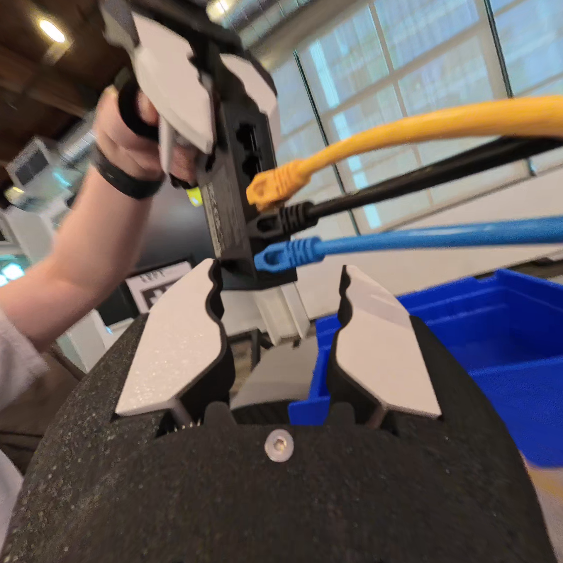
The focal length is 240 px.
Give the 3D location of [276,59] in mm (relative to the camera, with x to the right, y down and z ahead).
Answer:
(-48, -2326, 2480)

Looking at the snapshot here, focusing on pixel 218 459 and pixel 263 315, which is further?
pixel 263 315

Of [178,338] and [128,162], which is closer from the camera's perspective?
[178,338]

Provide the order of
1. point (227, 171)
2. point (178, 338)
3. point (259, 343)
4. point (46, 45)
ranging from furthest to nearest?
point (46, 45) > point (259, 343) > point (227, 171) > point (178, 338)

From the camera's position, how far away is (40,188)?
9.174 feet

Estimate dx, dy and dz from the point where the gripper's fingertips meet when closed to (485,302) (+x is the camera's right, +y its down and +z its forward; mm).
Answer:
(294, 40, 198)

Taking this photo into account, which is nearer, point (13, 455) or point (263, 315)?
point (13, 455)

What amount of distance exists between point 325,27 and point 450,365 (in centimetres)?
341.2

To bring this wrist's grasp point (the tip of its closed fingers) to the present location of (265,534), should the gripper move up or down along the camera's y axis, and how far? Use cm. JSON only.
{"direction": "down", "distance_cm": 5.1}

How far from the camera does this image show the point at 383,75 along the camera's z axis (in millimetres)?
2289

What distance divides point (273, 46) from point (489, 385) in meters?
3.366

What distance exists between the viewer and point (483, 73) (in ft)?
6.834

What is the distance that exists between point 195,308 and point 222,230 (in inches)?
1.99

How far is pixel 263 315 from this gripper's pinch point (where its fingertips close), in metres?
2.645

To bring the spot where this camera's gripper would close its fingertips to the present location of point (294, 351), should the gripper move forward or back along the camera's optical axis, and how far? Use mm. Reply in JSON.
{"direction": "forward", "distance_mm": 443}

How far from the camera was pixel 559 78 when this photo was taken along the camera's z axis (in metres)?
1.953

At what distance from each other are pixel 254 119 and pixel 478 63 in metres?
3.210

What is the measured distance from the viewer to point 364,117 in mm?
2417

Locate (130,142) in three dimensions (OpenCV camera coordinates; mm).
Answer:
(-124, -114, 193)

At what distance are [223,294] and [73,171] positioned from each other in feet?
7.275

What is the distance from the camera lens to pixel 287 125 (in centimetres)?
265.3

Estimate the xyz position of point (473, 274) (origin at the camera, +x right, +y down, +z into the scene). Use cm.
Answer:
(191.5, -6.6, 236.0)

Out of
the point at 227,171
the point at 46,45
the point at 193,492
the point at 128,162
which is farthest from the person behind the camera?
the point at 46,45

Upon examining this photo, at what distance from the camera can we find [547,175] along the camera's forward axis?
2054 millimetres

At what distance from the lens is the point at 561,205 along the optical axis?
6.774ft

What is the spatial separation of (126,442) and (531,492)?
0.274 ft

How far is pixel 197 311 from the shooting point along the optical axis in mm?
88
